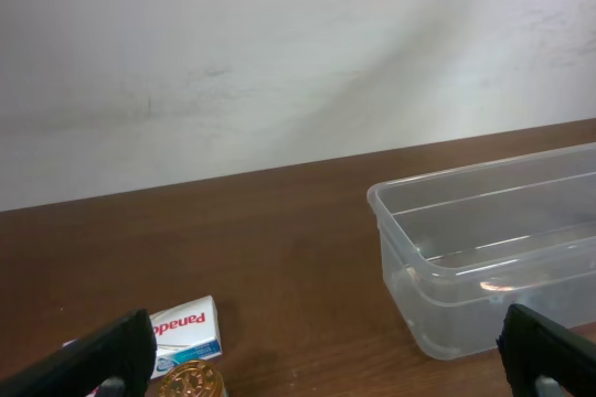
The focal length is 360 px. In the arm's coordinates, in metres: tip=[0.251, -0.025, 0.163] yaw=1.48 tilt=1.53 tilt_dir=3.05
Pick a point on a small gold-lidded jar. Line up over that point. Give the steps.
Small gold-lidded jar: pixel (193, 379)
Going straight down, the gripper lands: below the image
Error right in the image ≈ -0.094 m
Error up in the image ≈ 0.072 m
Image right, in the arm's axes = (cos(yaw), sin(yaw)) = (cos(1.48), sin(1.48)) = (0.091, 0.996)
Image up, in the arm's axes = (-sin(yaw), cos(yaw)) = (-0.996, 0.091)
Move = error right × image right + error up × image up = -0.094 × (0.091, 0.996) + 0.072 × (-0.996, 0.091) = (-0.080, -0.087) m
New position = tip + move = (0.251, -0.025) + (-0.080, -0.087) = (0.171, -0.112) m
Length of the move = √((-0.080)² + (-0.087)²) = 0.118 m
Lined up before moving (within 0.02 m)? 0.118 ≥ 0.02, so no
